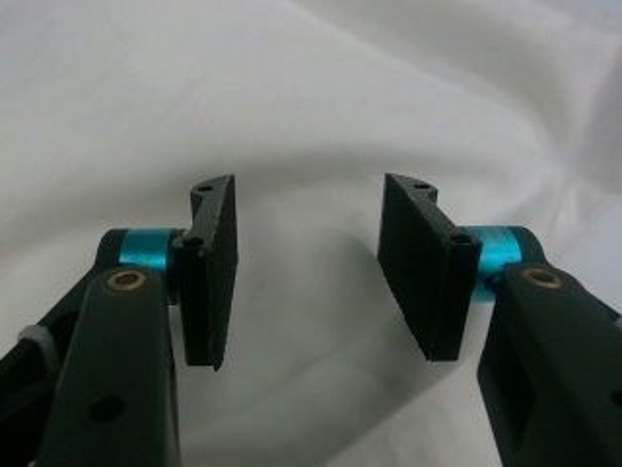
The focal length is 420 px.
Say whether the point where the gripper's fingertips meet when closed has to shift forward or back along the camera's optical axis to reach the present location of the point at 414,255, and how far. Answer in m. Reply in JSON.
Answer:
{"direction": "back", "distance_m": 0.019}

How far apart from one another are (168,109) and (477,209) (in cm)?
11.2

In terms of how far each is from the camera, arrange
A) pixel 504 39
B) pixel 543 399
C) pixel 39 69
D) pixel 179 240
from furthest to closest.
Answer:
pixel 504 39
pixel 39 69
pixel 179 240
pixel 543 399

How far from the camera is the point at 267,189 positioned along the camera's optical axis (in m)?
0.136

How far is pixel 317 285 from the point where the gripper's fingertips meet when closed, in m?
0.019

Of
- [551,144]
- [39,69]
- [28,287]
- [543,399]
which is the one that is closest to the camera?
[543,399]

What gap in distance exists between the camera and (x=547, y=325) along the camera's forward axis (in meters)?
0.064

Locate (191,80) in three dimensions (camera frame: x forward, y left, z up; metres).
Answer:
(0.147, 0.043, 0.054)

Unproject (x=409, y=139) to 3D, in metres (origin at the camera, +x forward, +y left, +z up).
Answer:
(0.157, -0.035, 0.034)

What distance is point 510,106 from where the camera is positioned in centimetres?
17.1

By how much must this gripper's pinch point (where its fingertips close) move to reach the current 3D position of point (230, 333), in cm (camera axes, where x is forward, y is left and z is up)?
(0.6, 2.2, -2.2)

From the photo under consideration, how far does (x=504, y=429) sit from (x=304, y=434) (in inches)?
2.29

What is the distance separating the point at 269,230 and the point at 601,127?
0.451ft

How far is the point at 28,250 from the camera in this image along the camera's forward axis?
0.392ft

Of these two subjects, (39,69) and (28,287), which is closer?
(28,287)

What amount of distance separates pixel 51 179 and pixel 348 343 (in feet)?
0.350

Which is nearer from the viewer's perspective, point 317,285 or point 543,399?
point 543,399

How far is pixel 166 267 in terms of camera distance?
0.080m

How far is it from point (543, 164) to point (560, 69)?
0.051 m

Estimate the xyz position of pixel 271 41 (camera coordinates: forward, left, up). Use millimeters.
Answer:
(163, 16, 74)

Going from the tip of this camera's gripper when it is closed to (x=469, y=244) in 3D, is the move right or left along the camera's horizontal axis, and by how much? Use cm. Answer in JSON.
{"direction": "right", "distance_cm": 2.9}

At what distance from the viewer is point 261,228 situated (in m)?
0.132

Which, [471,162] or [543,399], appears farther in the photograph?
[471,162]

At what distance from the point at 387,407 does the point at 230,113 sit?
10.5cm

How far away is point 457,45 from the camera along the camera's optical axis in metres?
0.181

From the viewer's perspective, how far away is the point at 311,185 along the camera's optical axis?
0.141m

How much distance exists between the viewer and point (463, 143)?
6.30 inches
